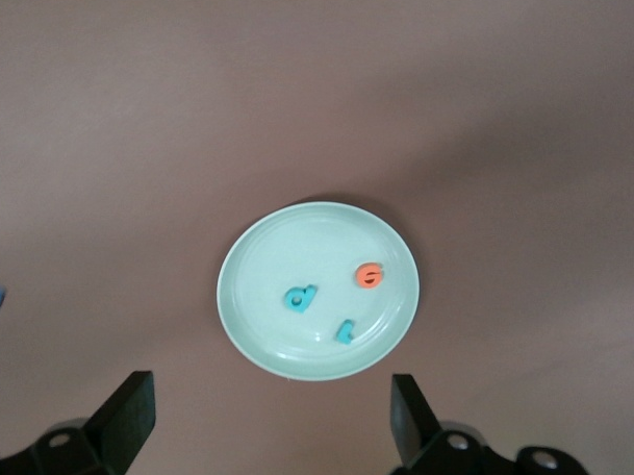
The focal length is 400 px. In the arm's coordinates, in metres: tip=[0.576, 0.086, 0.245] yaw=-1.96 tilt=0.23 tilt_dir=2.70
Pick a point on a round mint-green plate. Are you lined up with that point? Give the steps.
Round mint-green plate: at (313, 244)
Going straight down, the gripper lands at: (292, 216)
Gap right in the image ~ 0.020 m
Gap up in the image ~ -0.031 m
Image right, in the arm's axes = (cos(yaw), sin(yaw)) = (cos(-1.96), sin(-1.96)) = (-0.379, -0.925)
Image up, in the arm's axes = (-sin(yaw), cos(yaw)) = (0.925, -0.379)
Move = gap right * image right + gap up * image up = 0.020 * (-0.379, -0.925) + (-0.031) * (0.925, -0.379) = (-0.036, -0.007) m
Goal = tip + move = (0.576, 0.086) + (-0.036, -0.007) = (0.540, 0.079) m
Distance to move = sqrt((-0.036)**2 + (-0.007)**2) = 0.037 m
Lined up (within 0.02 m)? 0.037 >= 0.02, so no
